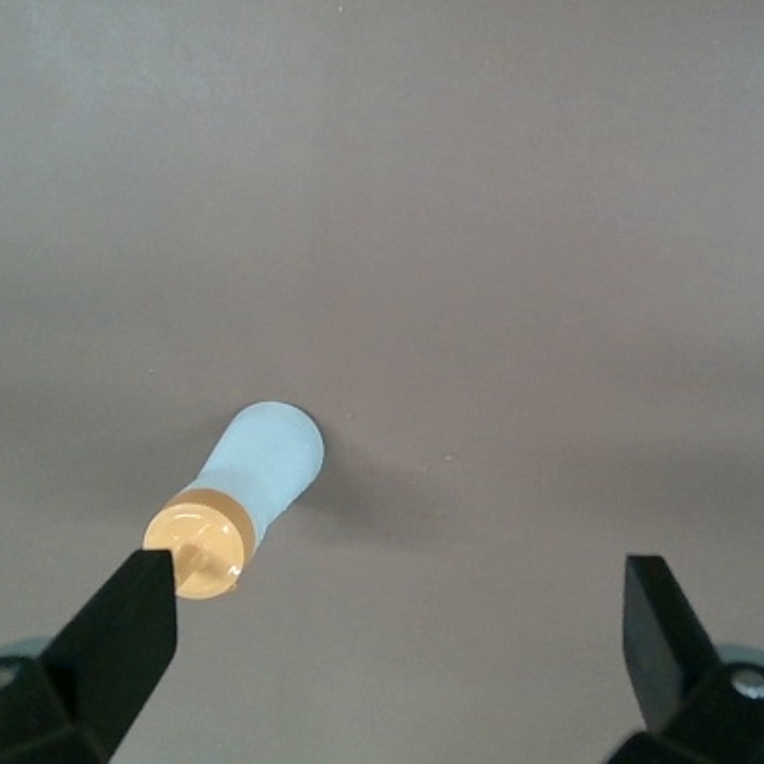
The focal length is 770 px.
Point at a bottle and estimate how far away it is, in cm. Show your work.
Location: (268, 456)
Edges: (200, 472), (268, 523)
Size in pixels = √((268 − 200)² + (523 − 472)²) = 85 px
Actual size ≈ 4.7 cm
Distance from the camera = focal length × actual size / size in pixels = 770 × 4.7 / 85 = 42.6 cm
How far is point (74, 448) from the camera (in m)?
0.549
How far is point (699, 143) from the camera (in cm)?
49.8
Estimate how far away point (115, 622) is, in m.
0.124
